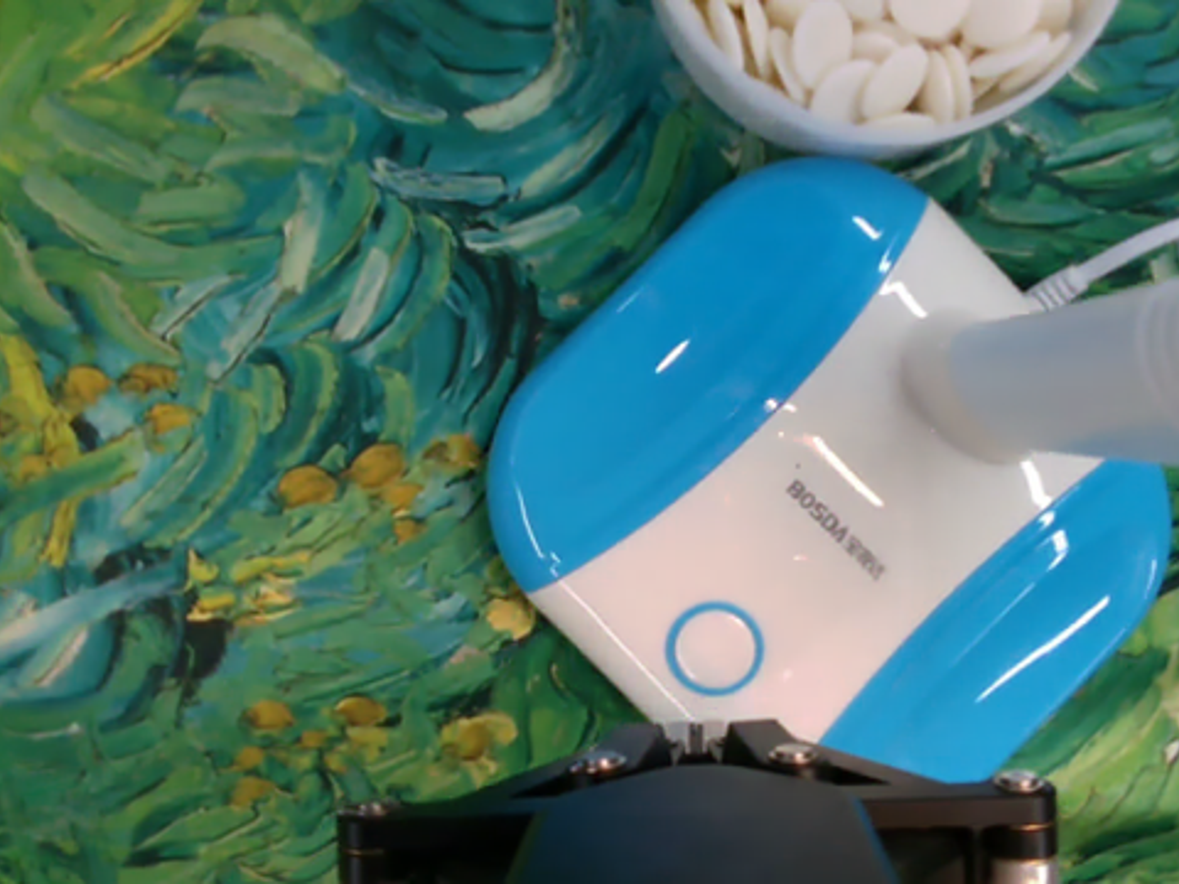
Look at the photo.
| range to the white bowl | 283 mm. |
| the button width | 26 mm. |
| the button z-depth | 305 mm. |
